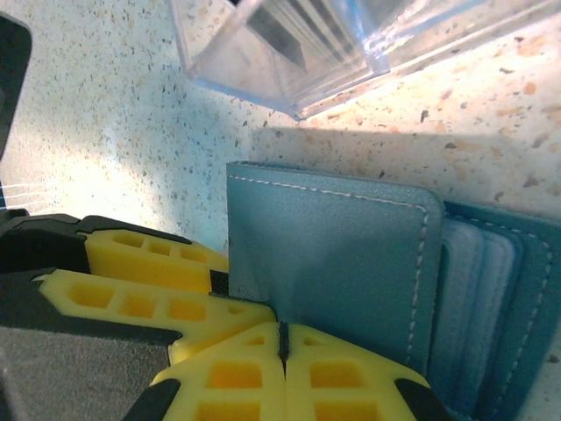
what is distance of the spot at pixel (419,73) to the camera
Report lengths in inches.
I'd estimate 3.0 inches.
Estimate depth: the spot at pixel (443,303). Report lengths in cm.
Its depth is about 7.0 centimetres.
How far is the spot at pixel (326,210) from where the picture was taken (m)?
Maybe 0.080 metres.
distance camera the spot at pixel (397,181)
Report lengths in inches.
Somewhere near 3.3 inches.
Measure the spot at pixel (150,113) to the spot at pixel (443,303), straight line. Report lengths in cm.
roughly 14.8 centimetres
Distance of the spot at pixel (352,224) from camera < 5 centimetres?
nope
